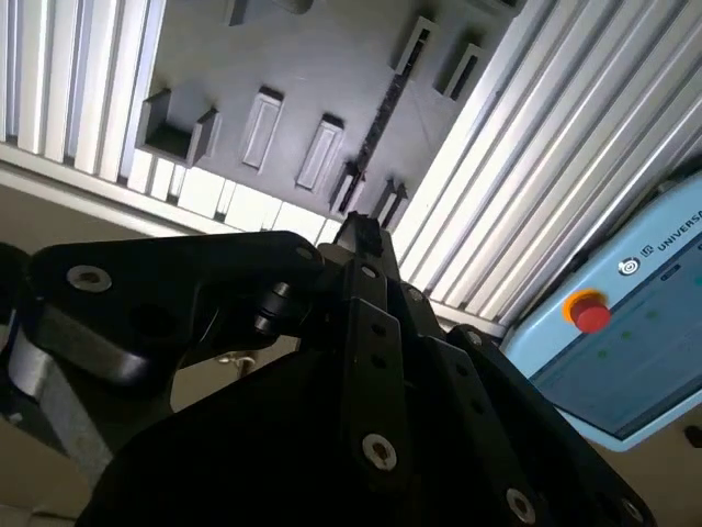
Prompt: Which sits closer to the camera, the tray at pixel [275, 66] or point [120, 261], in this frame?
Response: Point [120, 261].

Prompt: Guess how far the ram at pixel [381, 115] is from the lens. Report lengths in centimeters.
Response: 31 centimeters.

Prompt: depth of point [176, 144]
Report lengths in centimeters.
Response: 30 centimeters.

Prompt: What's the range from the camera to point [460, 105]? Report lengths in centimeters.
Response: 31 centimeters.

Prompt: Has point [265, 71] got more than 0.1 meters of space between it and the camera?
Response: Yes.

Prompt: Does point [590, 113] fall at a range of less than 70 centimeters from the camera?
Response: Yes.

